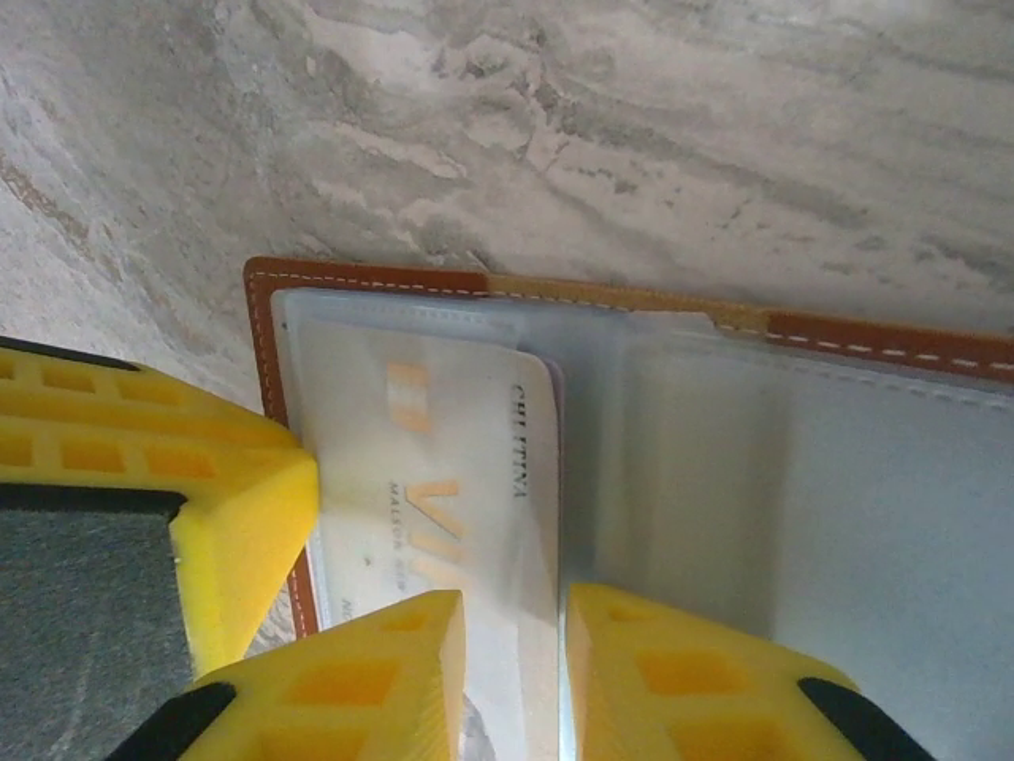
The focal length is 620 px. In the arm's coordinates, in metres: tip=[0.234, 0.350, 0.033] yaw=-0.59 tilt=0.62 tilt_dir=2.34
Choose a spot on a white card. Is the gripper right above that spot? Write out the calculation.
White card: at (452, 478)
Going straight down, the gripper lands at: (539, 592)
Error right in the image ~ -0.017 m
Error up in the image ~ 0.016 m
Image right, in the arm's axes = (cos(yaw), sin(yaw)) = (cos(-0.59), sin(-0.59)) = (0.831, -0.556)
Image up, in the arm's axes = (-sin(yaw), cos(yaw)) = (0.556, 0.831)
Move = error right * image right + error up * image up = -0.017 * (0.831, -0.556) + 0.016 * (0.556, 0.831) = (-0.005, 0.023) m
New position = tip + move = (0.234, 0.350) + (-0.005, 0.023) = (0.229, 0.373) m
Distance to move = sqrt((-0.005)**2 + 0.023**2) = 0.024 m
Lined up (within 0.02 m)? 0.024 >= 0.02, so no
